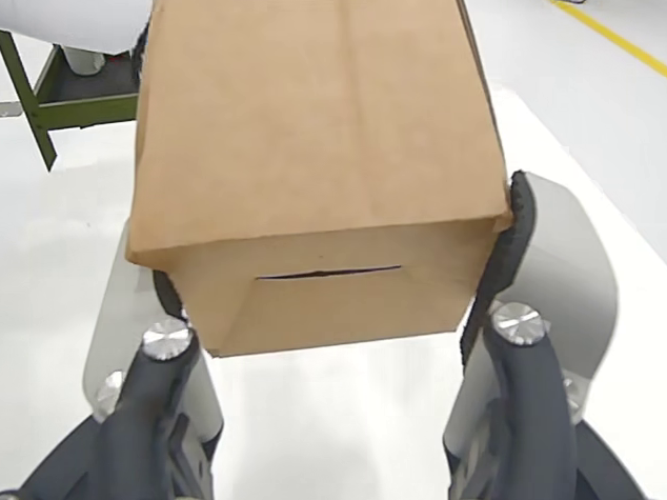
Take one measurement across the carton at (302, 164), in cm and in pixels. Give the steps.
Real size ≈ 7.1 cm
Opposite edges: (134, 184), (499, 141)
Apparent size = √((499 − 134)² + (184 − 141)²) = 368 px
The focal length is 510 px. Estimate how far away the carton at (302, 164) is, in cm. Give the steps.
Distance = focal length × real size ÷ apparent size = 510 × 7.1 ÷ 368 = 9.8 cm
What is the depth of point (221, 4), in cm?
10.8
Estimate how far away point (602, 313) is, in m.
0.085
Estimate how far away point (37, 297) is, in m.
0.438
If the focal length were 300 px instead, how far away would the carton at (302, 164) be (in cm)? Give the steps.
Distance = focal length × real size ÷ apparent size = 300 × 7.1 ÷ 368 = 5.8 cm
